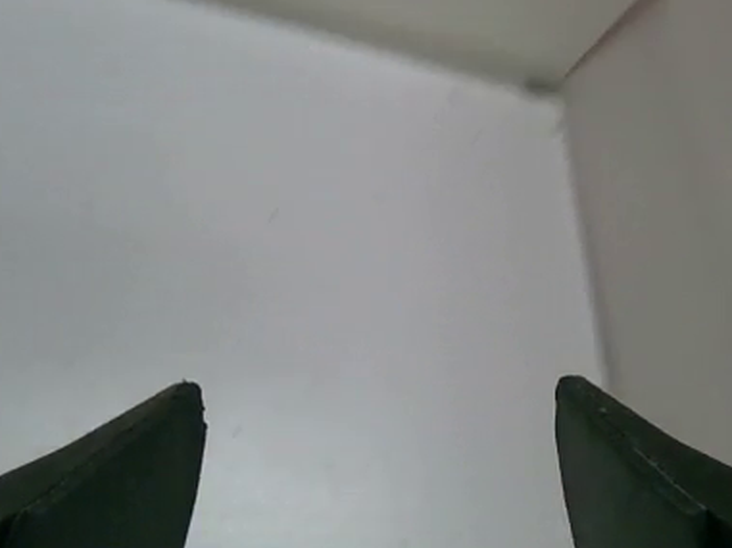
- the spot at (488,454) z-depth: 20.0 inches
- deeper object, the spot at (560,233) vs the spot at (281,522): The spot at (560,233)
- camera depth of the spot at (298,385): 18.8 inches
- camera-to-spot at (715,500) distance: 3.2 inches
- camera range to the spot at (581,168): 25.3 inches
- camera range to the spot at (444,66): 25.5 inches
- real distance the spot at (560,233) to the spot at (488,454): 8.1 inches
